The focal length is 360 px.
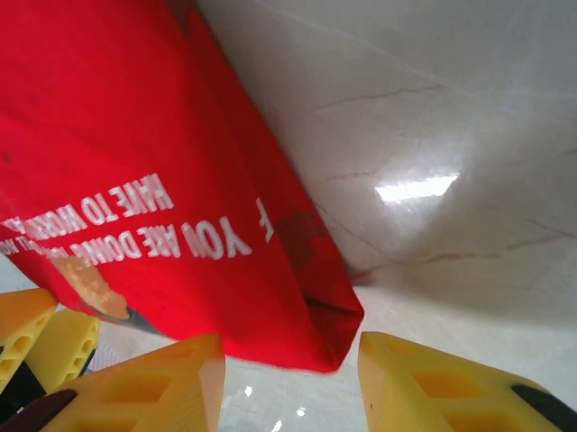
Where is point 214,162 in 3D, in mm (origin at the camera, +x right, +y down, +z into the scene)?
(-14, -11, 72)

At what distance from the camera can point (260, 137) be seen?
3.16 inches

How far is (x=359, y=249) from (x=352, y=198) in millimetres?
16

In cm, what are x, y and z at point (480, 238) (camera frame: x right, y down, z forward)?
(4.1, 0.5, 7.3)

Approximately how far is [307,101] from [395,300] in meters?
0.06

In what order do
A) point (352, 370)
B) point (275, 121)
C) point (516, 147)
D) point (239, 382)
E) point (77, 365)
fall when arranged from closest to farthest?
point (516, 147)
point (275, 121)
point (352, 370)
point (239, 382)
point (77, 365)

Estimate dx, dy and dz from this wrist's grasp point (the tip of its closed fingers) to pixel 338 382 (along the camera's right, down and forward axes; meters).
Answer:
(0.022, 0.036, 0.057)

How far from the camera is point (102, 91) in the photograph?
3.06 inches

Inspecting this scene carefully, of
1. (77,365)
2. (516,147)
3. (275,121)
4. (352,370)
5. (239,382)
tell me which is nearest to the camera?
(516,147)

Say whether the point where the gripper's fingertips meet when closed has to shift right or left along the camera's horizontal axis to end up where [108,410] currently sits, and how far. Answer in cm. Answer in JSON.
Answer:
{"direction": "left", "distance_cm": 3.0}

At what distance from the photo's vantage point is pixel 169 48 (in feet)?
0.22

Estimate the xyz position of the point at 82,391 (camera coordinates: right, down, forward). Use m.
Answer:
(-0.037, 0.032, 0.064)

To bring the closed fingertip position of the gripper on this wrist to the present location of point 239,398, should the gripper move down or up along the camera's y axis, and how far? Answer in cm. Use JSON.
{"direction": "down", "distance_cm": 8.9}

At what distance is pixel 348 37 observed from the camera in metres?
0.06

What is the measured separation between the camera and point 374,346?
3.12 inches

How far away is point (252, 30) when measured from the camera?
6.8 cm

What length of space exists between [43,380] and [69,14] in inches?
9.91

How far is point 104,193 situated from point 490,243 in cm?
9.5

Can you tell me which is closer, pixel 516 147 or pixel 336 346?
pixel 516 147

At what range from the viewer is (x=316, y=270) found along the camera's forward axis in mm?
95

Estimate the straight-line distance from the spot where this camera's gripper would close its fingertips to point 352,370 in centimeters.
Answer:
5.6

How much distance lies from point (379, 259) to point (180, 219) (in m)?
0.05

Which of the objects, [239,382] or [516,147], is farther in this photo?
[239,382]

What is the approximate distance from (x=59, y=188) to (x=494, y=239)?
117 millimetres

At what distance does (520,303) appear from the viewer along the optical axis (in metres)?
0.08

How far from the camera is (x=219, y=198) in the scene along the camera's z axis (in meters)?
0.07
